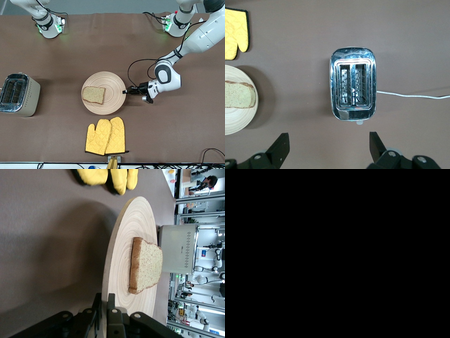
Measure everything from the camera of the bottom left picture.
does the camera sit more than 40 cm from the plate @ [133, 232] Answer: no
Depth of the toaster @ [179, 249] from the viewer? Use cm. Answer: 65.5 cm
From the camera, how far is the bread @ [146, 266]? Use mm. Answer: 282 mm
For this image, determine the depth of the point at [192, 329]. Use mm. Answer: 1277 mm
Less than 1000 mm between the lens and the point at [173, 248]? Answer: yes
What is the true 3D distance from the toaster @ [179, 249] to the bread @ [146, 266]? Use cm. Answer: 45.1 cm
